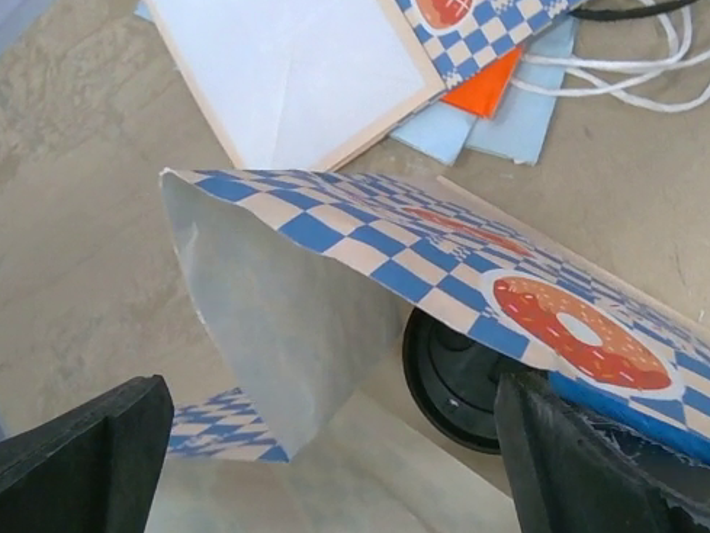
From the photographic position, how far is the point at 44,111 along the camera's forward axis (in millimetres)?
489

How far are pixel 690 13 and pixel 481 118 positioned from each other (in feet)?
0.416

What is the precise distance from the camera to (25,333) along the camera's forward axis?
492 millimetres

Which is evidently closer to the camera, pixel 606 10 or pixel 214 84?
pixel 606 10

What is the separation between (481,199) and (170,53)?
250mm

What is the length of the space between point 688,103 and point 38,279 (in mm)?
471

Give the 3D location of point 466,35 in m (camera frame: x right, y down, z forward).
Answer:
(0.066, -0.137, 0.371)

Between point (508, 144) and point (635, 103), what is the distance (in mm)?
76

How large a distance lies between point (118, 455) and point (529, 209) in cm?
31.7

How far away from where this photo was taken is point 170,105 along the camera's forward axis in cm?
45.7

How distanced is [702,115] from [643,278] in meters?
0.100

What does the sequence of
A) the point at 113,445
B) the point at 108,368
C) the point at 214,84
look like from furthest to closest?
the point at 108,368, the point at 214,84, the point at 113,445

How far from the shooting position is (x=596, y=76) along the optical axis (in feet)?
1.231

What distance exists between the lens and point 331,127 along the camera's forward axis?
0.408 metres

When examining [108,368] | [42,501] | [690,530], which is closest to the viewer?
[690,530]

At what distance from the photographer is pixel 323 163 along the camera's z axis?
41.3 centimetres

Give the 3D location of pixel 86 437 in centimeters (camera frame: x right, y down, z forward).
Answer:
(-4.5, 2.9, 10.5)

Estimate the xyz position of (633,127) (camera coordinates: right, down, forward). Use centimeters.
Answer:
(16.7, -8.3, 37.0)

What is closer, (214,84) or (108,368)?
(214,84)

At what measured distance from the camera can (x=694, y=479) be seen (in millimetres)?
83

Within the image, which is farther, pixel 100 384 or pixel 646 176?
pixel 100 384

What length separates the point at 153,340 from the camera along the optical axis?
459 millimetres

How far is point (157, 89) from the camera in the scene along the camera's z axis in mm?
461
